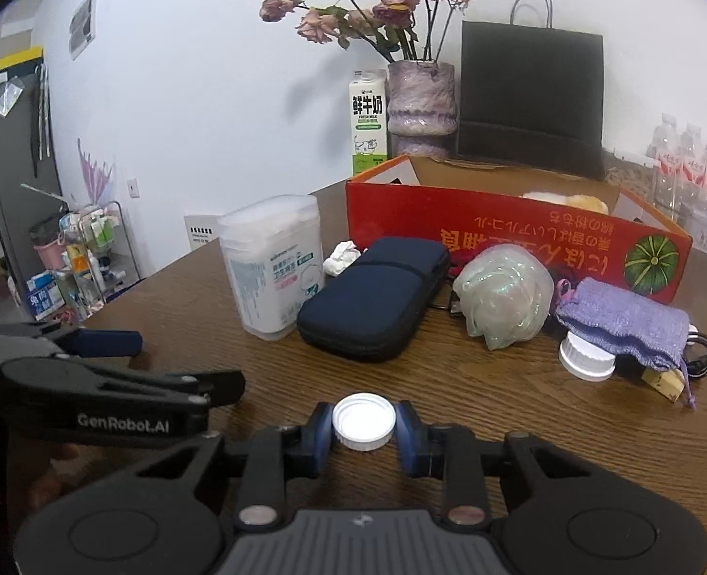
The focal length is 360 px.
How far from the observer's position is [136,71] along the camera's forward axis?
1021 millimetres

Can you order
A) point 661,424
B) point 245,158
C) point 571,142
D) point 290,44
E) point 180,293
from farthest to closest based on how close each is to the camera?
point 245,158
point 290,44
point 571,142
point 180,293
point 661,424

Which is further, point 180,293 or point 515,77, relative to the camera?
point 515,77

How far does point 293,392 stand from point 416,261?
130 millimetres

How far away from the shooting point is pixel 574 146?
0.48m

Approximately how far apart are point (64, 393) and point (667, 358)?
28.0 centimetres

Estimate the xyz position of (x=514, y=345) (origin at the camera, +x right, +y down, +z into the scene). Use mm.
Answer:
(105, 36, 212)

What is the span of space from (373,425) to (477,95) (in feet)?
1.94

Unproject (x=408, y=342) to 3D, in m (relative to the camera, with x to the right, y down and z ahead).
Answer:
(0.035, 0.034, 0.219)

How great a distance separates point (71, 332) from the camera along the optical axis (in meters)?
0.17

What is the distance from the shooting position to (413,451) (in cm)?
9.2

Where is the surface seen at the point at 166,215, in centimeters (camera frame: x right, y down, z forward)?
(-76.2, -31.2, 129.1)

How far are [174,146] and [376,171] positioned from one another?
3.441 feet

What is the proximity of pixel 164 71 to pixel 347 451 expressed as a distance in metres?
1.37

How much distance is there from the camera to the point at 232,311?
272 mm

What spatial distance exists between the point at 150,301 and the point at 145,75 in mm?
1258

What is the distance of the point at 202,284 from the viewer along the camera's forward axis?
32.2cm

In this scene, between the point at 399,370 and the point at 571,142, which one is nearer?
the point at 399,370

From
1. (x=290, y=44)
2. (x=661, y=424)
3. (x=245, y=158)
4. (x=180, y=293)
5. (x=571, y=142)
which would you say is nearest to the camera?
(x=661, y=424)

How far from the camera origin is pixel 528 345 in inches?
8.29

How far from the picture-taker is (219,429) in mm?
168

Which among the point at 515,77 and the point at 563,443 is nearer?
the point at 563,443

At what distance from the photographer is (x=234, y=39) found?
0.80m
